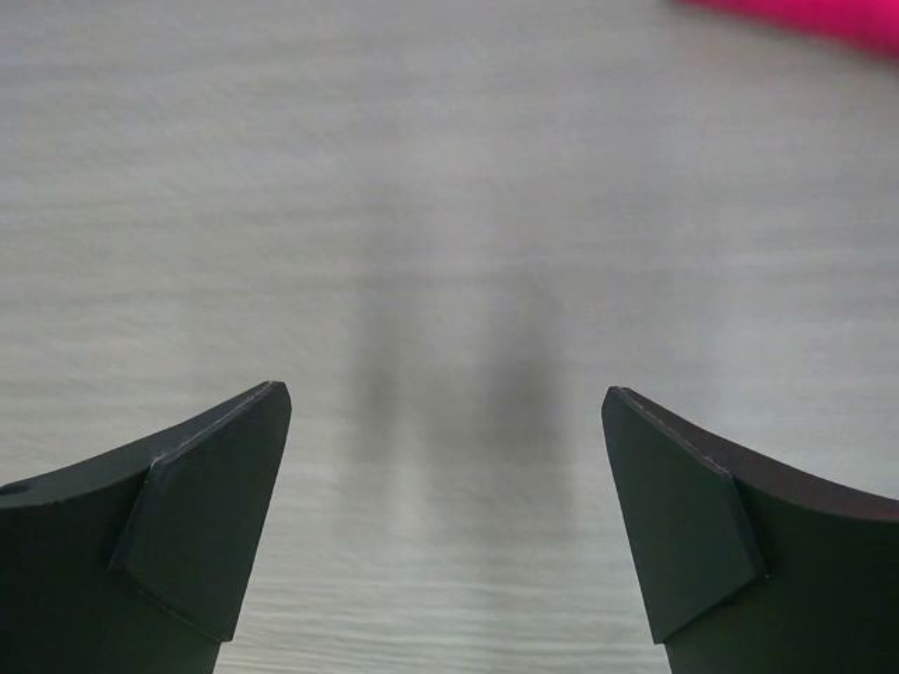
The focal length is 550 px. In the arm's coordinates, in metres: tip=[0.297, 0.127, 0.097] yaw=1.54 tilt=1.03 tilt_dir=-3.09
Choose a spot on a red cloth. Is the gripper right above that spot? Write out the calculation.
Red cloth: pixel (865, 24)
Where the gripper would land: (472, 409)
Gap right in the picture ~ 0.161 m
Gap up in the picture ~ 0.154 m
Picture right, in the arm's axes = (cos(yaw), sin(yaw)) = (cos(1.54), sin(1.54)) = (0.031, 1.000)
Picture up, in the arm's axes = (-sin(yaw), cos(yaw)) = (-1.000, 0.031)
Move = gap right * picture right + gap up * picture up = 0.161 * (0.031, 1.000) + 0.154 * (-1.000, 0.031) = (-0.149, 0.166) m
New position = tip + move = (0.297, 0.127) + (-0.149, 0.166) = (0.148, 0.293) m
Distance to move = sqrt((-0.149)**2 + 0.166**2) = 0.223 m
Lined up (within 0.02 m)? 0.223 >= 0.02, so no
